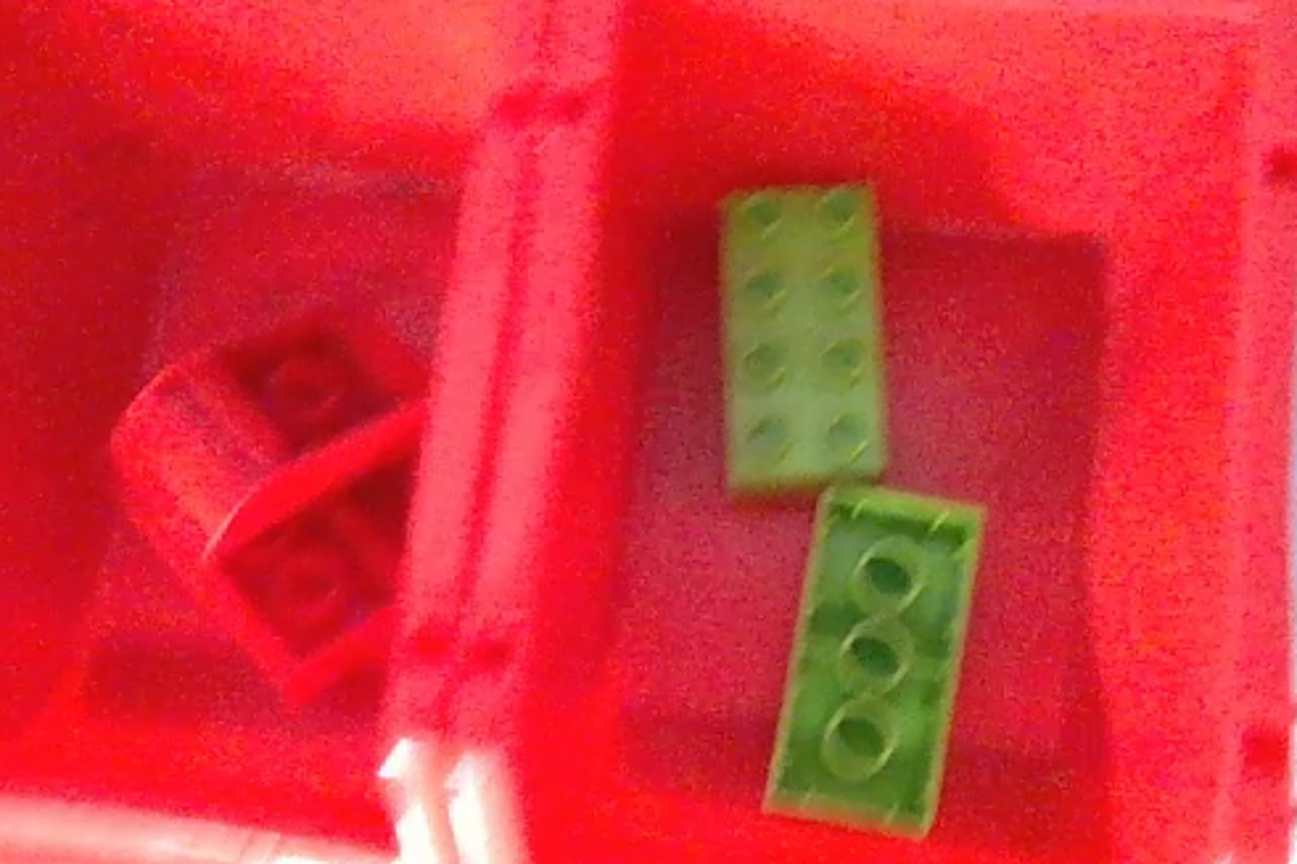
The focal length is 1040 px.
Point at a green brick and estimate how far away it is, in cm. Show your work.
Pixel: (888, 579)
Opposite edges: (848, 819), (905, 496)
Apparent size = √((905 - 848)² + (819 - 496)²) = 328 px
Actual size ≈ 6.4 cm
Depth = focal length × actual size / apparent size = 1040 × 6.4 / 328 = 20.3 cm
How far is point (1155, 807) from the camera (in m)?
0.166
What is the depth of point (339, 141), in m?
0.230
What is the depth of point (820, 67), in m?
0.184
